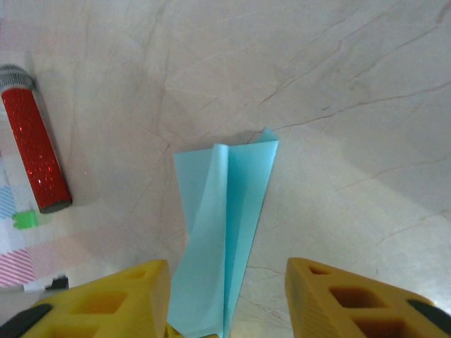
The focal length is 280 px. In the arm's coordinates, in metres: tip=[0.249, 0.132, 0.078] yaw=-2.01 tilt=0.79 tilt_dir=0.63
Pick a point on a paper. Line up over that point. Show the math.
Paper: at (223, 179)
Where the gripper would land: (314, 225)
Offset right in the picture ≈ -0.061 m
Offset up in the picture ≈ 0.019 m
Picture right, in the arm's axes = (cos(yaw), sin(yaw)) = (cos(-2.01), sin(-2.01)) = (-0.425, -0.905)
Picture up, in the arm's axes = (-sin(yaw), cos(yaw)) = (0.905, -0.425)
Move = offset right * picture right + offset up * picture up = -0.061 * (-0.425, -0.905) + 0.019 * (0.905, -0.425) = (0.043, 0.047) m
Target = tip + move = (0.249, 0.132) + (0.043, 0.047) = (0.292, 0.179) m
Length of the move = sqrt(0.043^2 + 0.047^2) = 0.064 m
Lined up already (within 0.02 m)? 0.064 >= 0.02, so no
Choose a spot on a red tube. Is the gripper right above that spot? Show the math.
Red tube: at (51, 190)
Where the gripper would land: (314, 225)
Offset right in the picture ≈ -0.354 m
Offset up in the picture ≈ -0.020 m (measured in the arm's xy plane; from this camera angle, the point appears above the landing spot)
Picture right, in the arm's axes = (cos(yaw), sin(yaw)) = (cos(-2.01), sin(-2.01)) = (-0.425, -0.905)
Picture up, in the arm's axes = (-sin(yaw), cos(yaw)) = (0.905, -0.425)
Move = offset right * picture right + offset up * picture up = -0.354 * (-0.425, -0.905) + (-0.020) * (0.905, -0.425) = (0.132, 0.329) m
Target = tip + move = (0.249, 0.132) + (0.132, 0.329) = (0.381, 0.461) m
Length of the move = sqrt(0.132^2 + 0.329^2) = 0.354 m
Lined up (within 0.02 m)? 0.354 >= 0.02, so no
